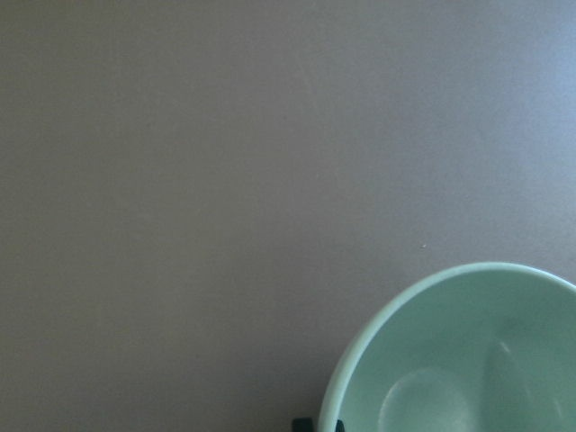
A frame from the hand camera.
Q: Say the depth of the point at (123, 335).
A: 18 centimetres
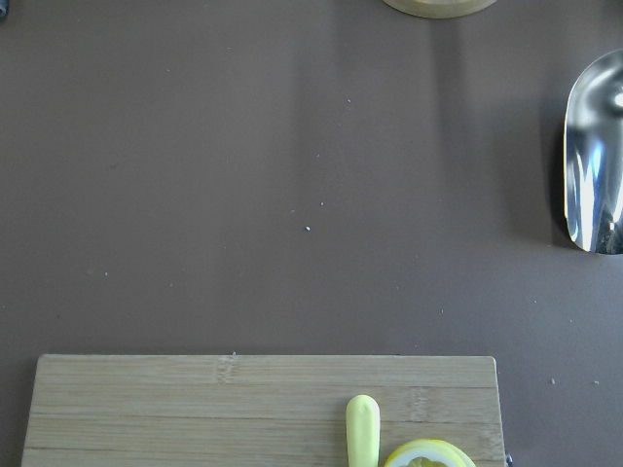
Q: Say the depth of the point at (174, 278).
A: 36 centimetres
